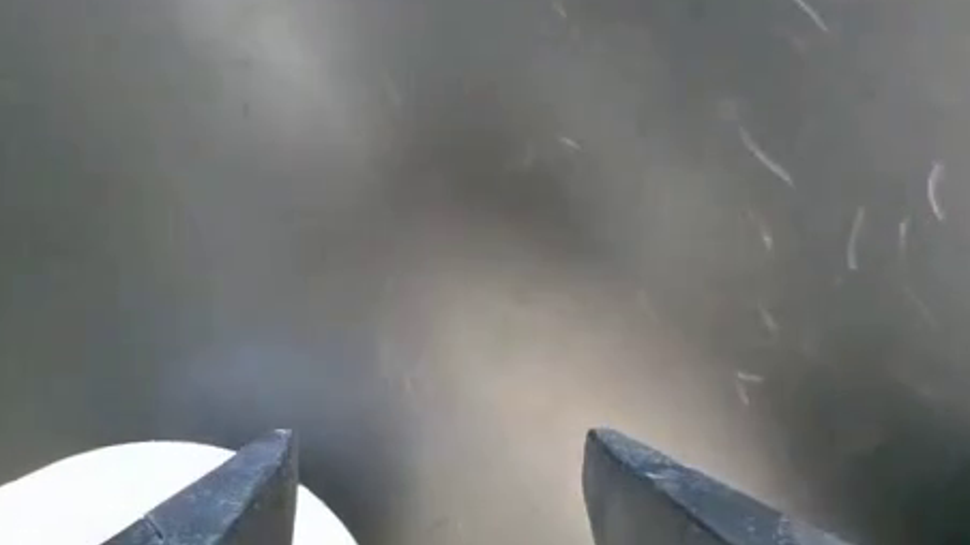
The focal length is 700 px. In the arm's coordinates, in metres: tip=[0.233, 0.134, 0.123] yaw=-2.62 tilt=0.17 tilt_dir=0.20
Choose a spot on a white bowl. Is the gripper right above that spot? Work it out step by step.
White bowl: pixel (91, 507)
Going straight down, the gripper lands at: (488, 290)
Error right in the picture ≈ -0.114 m
Error up in the picture ≈ -0.058 m
Picture right, in the arm's axes = (cos(yaw), sin(yaw)) = (cos(-2.62), sin(-2.62)) = (-0.867, -0.498)
Picture up, in the arm's axes = (-sin(yaw), cos(yaw)) = (0.498, -0.867)
Move = error right * picture right + error up * picture up = -0.114 * (-0.867, -0.498) + (-0.058) * (0.498, -0.867) = (0.070, 0.107) m
New position = tip + move = (0.233, 0.134) + (0.070, 0.107) = (0.303, 0.241) m
Distance to move = sqrt(0.070^2 + 0.107^2) = 0.128 m
Lined up (within 0.02 m)? 0.128 >= 0.02, so no
